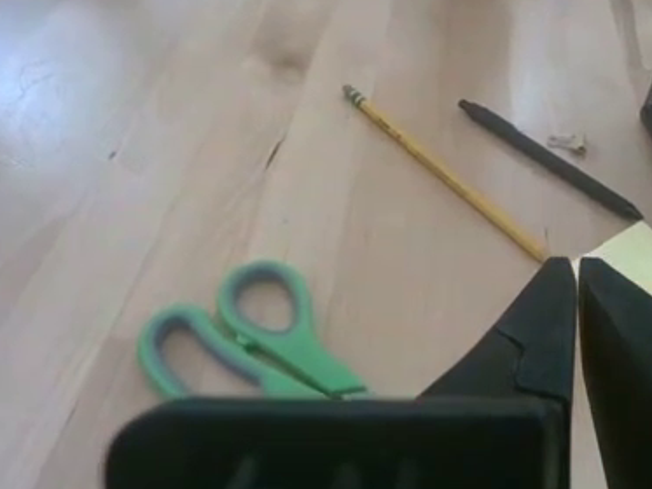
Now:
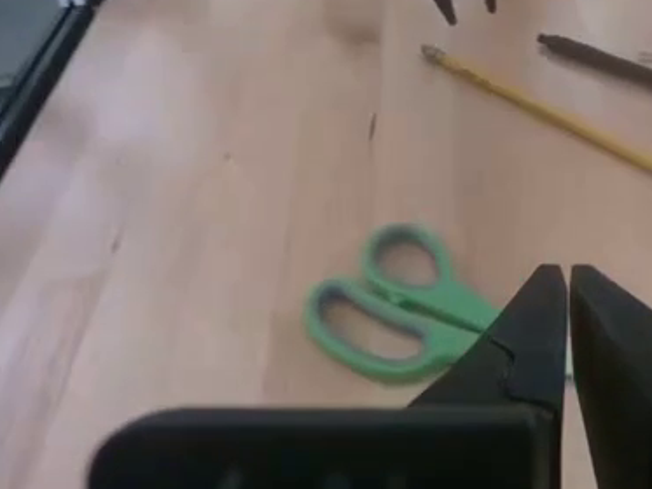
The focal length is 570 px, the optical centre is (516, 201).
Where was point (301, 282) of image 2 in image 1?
[150, 303]
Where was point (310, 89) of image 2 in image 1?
[220, 105]
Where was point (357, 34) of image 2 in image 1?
[286, 58]
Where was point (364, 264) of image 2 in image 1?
[221, 298]
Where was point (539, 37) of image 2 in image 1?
[460, 102]
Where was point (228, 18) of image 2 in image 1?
[158, 13]
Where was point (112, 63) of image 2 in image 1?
[17, 32]
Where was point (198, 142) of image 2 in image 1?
[85, 134]
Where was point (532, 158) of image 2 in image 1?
[422, 219]
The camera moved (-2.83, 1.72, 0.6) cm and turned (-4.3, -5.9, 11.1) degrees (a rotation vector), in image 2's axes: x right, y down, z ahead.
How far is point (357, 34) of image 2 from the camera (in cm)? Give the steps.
Same point in image 1: (286, 58)
Lens distortion: small
Without the rotation = (286, 58) rotated by (4.3, 5.9, -11.1) degrees = (321, 59)
Shift in x = 321 - 357 = -36 px
Pixels from centre = 321 - 516 = -195 px
Depth = (focal length · move right - pixels from centre · move ahead) / shift = (570 · (-2.83) - (-195) · 0.6) / (-36) = (-1613.1 - (-117)) / (-36) = -1496.1 / (-36) = 41.6 cm
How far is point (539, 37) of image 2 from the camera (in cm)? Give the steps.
Same point in image 1: (460, 102)
Lens distortion: small
Without the rotation = (460, 102) rotated by (4.3, 5.9, -11.1) degrees = (496, 65)
Shift in x = 496 - 539 = -43 px
Pixels from centre = 496 - 516 = -20 px
Depth = (focal length · move right - pixels from centre · move ahead) / shift = (570 · (-2.83) - (-20) · 0.6) / (-43) = (-1613.1 - (-12)) / (-43) = -1601.1 / (-43) = 37.2 cm
